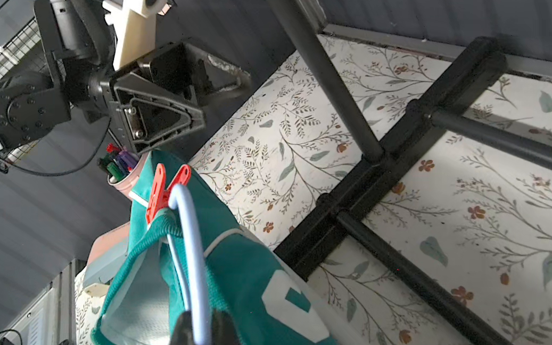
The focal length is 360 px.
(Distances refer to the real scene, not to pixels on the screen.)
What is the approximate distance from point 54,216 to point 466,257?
0.705 metres

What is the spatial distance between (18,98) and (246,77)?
0.724ft

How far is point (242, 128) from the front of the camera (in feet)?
2.312

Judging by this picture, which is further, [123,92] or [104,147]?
[104,147]

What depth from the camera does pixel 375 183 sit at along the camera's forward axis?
17.73 inches

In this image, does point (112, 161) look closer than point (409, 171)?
No

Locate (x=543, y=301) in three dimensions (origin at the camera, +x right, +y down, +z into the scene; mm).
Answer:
(205, 92, 343)

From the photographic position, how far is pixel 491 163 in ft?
1.393

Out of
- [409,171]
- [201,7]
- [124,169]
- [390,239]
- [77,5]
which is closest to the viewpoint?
[77,5]

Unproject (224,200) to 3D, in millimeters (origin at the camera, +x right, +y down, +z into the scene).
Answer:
(-92, 42, 613)

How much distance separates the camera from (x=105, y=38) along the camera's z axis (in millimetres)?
322

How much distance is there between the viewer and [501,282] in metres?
0.363

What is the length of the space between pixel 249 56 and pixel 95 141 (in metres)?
0.367

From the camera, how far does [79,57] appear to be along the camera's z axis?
0.325 meters

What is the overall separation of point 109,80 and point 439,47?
48.1 centimetres

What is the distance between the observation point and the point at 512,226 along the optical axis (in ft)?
1.255

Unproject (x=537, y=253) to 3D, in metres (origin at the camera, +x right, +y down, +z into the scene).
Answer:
(0.216, 0.060, 0.362)

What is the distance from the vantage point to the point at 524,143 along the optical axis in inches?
14.93

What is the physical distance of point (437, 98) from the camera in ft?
1.500

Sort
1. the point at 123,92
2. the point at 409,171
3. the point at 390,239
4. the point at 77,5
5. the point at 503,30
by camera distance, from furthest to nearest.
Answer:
1. the point at 503,30
2. the point at 409,171
3. the point at 390,239
4. the point at 77,5
5. the point at 123,92

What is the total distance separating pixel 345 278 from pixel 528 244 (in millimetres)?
165

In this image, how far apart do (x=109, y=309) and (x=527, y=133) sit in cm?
43.7

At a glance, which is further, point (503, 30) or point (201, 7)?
point (201, 7)
